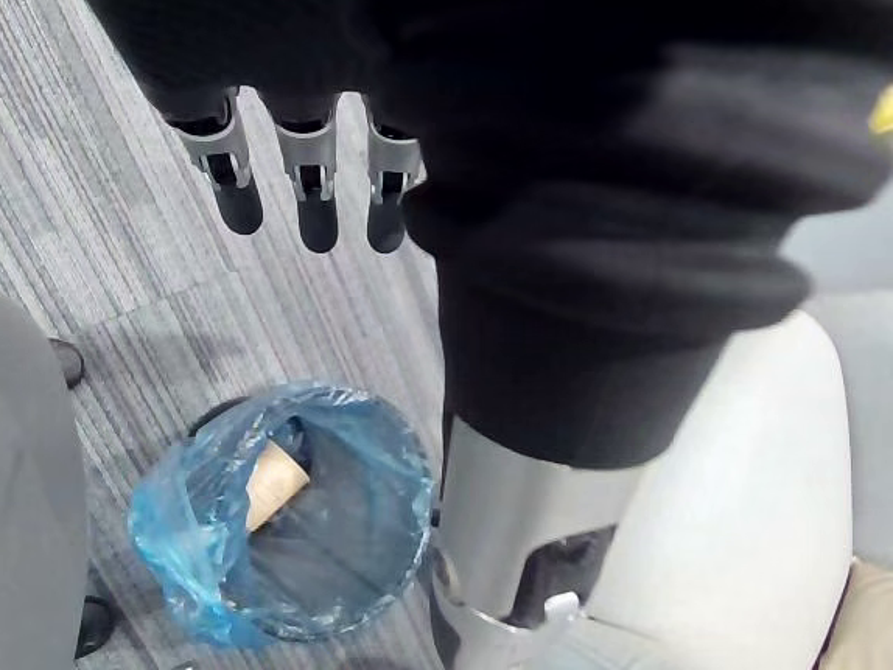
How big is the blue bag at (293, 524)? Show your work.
Real span ≈ 21.5 cm
Endpoints: (230, 410), (351, 629)
Span in pixels = sqrt((351 - 230)^2 + (629 - 410)^2) = 250 px
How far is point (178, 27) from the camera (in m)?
0.07
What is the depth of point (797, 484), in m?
0.55
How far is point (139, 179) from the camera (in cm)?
53.1
